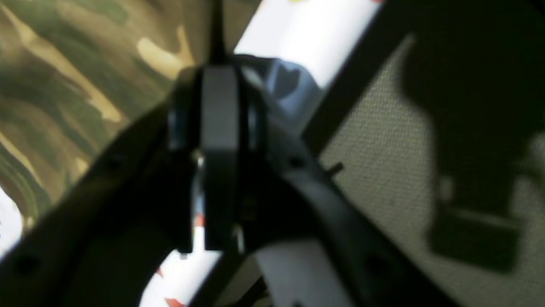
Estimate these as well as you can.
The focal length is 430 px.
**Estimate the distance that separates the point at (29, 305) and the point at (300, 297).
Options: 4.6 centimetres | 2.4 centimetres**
4.6 centimetres

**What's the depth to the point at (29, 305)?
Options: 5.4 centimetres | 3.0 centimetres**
5.4 centimetres

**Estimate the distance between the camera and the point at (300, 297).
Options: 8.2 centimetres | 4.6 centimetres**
8.2 centimetres

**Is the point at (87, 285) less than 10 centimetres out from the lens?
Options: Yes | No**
Yes

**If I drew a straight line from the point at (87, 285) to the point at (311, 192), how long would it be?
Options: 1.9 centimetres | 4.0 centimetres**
4.0 centimetres

